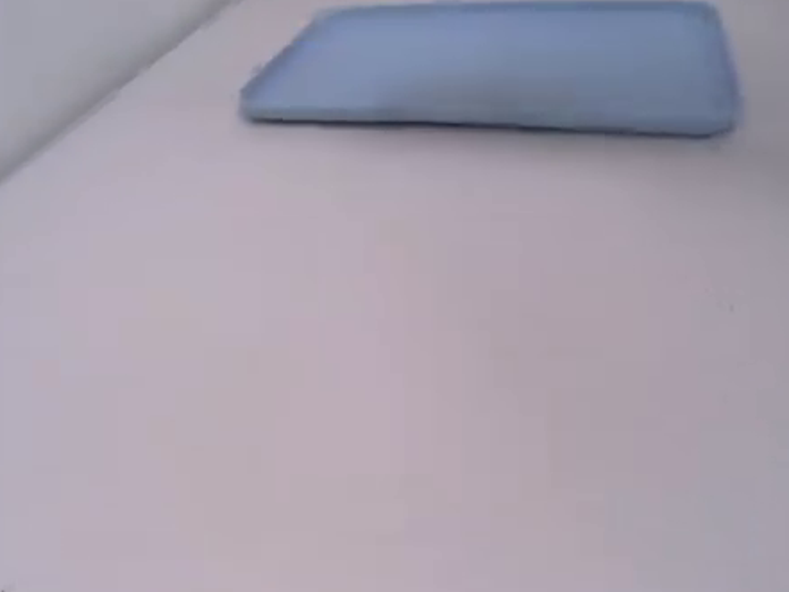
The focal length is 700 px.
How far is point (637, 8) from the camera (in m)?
0.672
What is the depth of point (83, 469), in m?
0.300
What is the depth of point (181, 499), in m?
0.283
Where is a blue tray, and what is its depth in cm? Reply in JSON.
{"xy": [539, 65], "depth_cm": 58.5}
